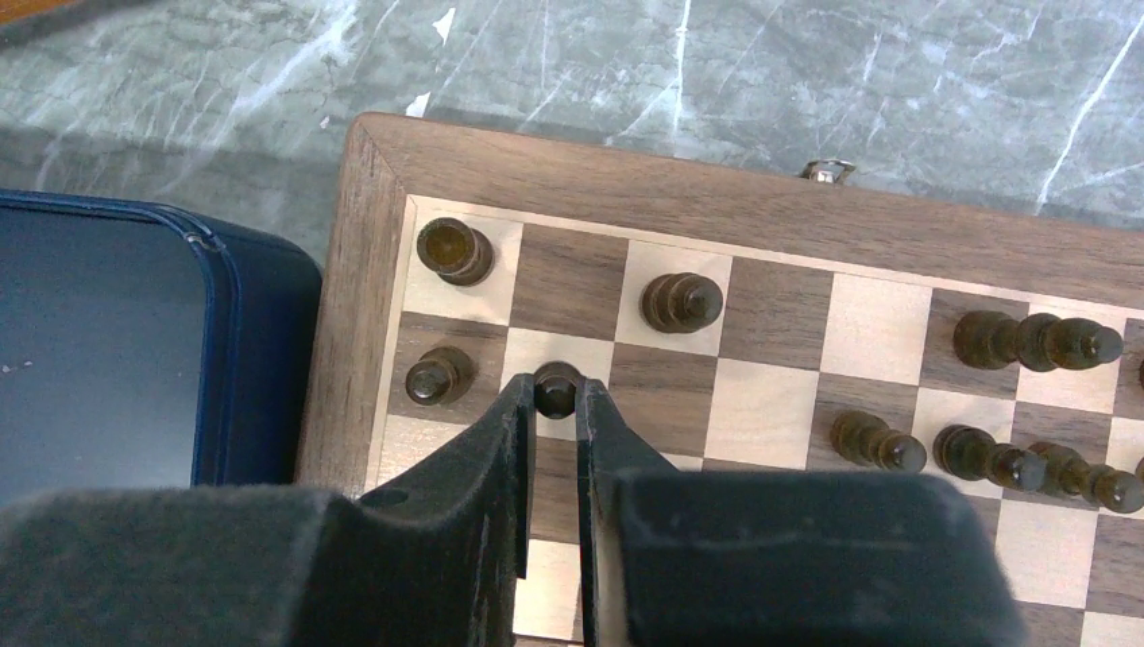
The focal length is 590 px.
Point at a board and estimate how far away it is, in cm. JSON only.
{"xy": [827, 337], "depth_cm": 17.2}
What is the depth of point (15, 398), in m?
0.18
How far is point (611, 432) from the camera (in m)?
0.11
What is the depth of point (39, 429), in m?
0.18
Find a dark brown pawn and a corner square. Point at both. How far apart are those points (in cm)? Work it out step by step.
Dark brown pawn: at (970, 457), depth ≈ 16.3 cm
Corner square: at (880, 309), depth ≈ 17.3 cm
Gap in the image plane ≈ 4.7 cm
Depth gap = 17.3 - 16.3 = 1.0 cm
Total distance = √(gap in the image plane² + depth gap²) = √(4.7² + 1.0²) = 4.8 cm
